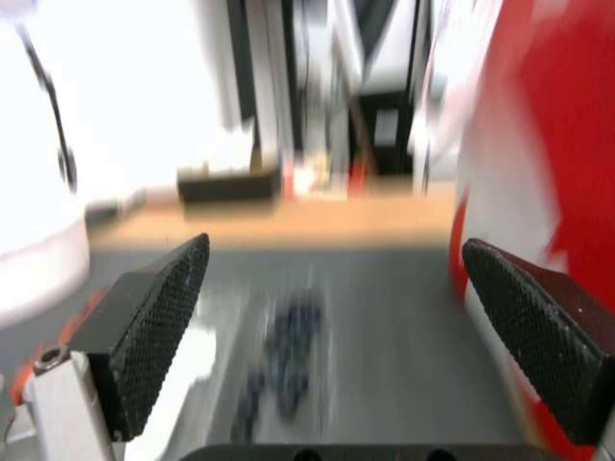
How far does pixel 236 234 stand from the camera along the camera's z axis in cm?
61.9

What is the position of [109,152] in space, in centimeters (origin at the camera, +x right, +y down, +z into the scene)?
(-56.9, -16.6, 87.5)

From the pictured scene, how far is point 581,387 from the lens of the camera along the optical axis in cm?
7.1

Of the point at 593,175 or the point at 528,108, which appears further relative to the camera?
the point at 528,108

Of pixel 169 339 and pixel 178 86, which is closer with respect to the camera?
pixel 169 339

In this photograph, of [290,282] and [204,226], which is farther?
[204,226]

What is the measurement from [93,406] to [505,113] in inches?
10.47

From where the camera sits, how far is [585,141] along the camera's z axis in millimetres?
155

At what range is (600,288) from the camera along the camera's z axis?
0.509 feet

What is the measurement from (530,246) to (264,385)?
9.50 inches

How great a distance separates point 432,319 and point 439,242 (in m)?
0.177

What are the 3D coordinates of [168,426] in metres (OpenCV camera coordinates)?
(-0.126, 0.132, 0.275)

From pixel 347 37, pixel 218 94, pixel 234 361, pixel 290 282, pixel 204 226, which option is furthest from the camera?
pixel 347 37

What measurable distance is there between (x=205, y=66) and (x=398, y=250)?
64.8 centimetres

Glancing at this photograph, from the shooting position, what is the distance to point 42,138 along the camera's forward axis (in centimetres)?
90.4

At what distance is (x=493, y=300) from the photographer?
0.103m

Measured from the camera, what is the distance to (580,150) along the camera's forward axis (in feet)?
0.522

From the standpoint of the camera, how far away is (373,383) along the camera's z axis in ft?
0.964

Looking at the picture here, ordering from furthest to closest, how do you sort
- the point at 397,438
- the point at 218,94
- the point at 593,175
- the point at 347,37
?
1. the point at 347,37
2. the point at 218,94
3. the point at 397,438
4. the point at 593,175

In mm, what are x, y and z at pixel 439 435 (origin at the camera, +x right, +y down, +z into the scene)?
(103, 121, 244)

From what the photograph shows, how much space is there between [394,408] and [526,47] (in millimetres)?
224

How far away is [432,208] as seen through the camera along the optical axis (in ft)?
2.045

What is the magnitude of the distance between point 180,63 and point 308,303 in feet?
2.006
